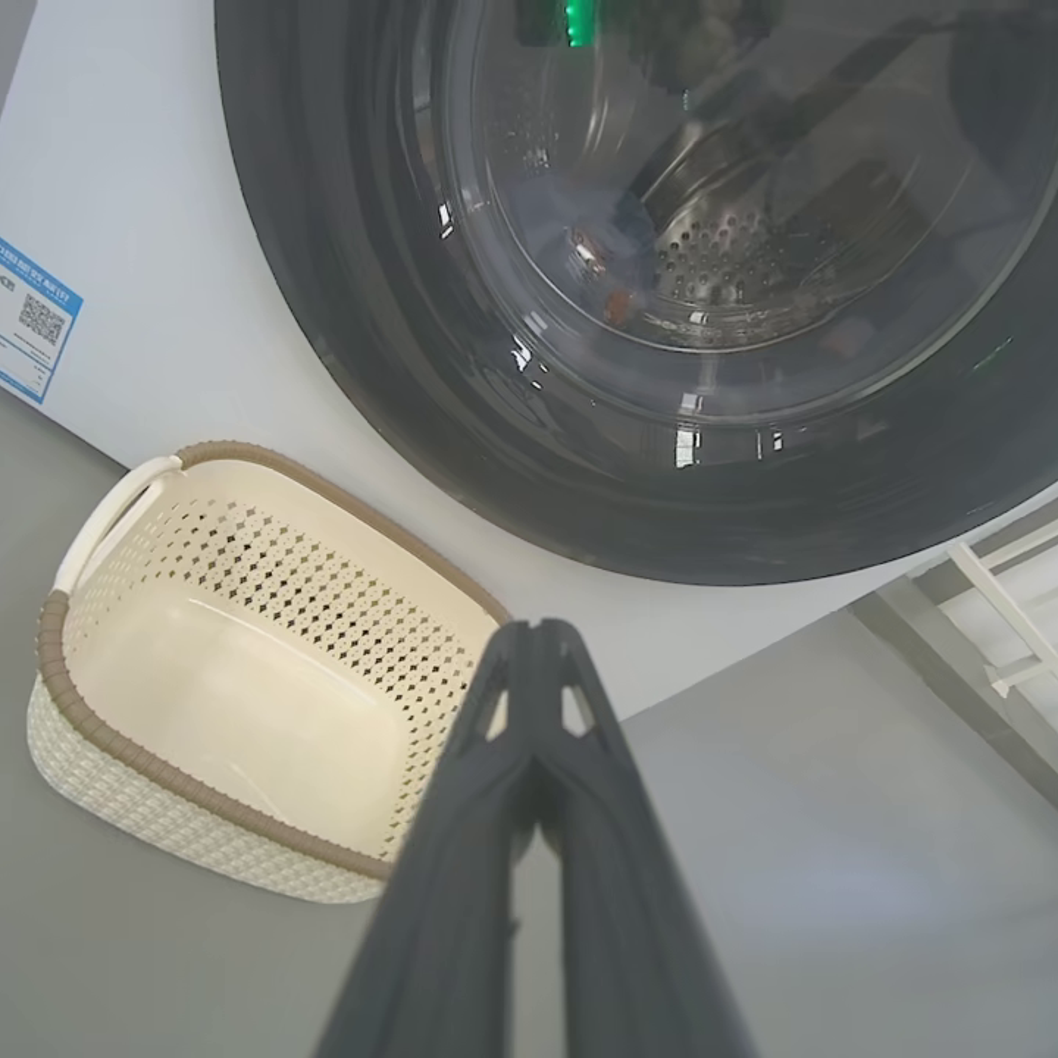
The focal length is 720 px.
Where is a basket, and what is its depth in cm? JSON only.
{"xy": [265, 634], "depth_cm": 53.3}
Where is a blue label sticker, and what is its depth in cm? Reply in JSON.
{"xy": [16, 313], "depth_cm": 43.2}
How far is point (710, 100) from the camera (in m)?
0.34
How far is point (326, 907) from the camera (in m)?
0.46
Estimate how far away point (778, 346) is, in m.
0.39
